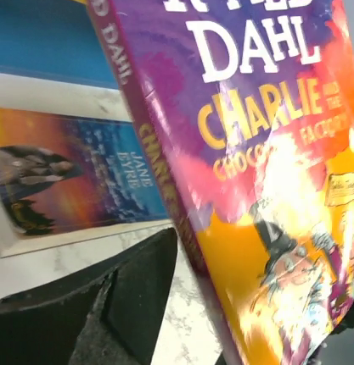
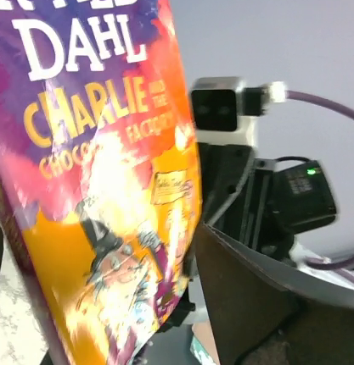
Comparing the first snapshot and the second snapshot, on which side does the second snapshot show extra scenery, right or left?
right

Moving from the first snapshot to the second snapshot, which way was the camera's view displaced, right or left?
right

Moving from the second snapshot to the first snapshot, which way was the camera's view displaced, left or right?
left

